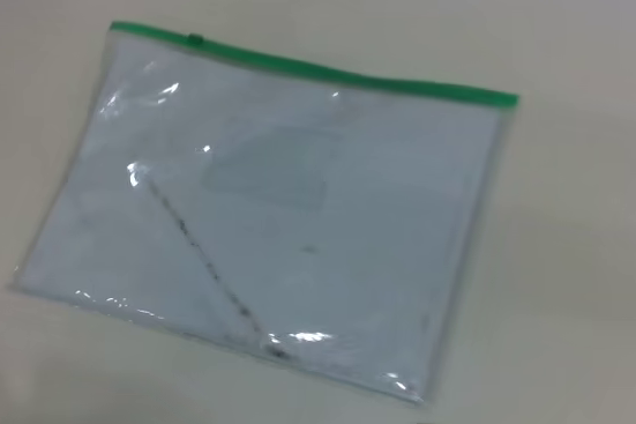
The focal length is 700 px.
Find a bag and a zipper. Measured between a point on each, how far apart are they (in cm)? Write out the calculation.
Bag: pixel (275, 208), depth ≈ 49.7 cm
Zipper: pixel (311, 72), depth ≈ 53.4 cm
Gap in the image plane ≈ 11.0 cm
Depth gap = 53.4 − 49.7 = 3.7 cm
Distance = √(gap in the image plane² + depth gap²) = √(11.0² + 3.7²) = 11.6 cm
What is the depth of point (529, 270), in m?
0.446
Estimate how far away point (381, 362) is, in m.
0.443
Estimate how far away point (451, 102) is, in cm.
50.2
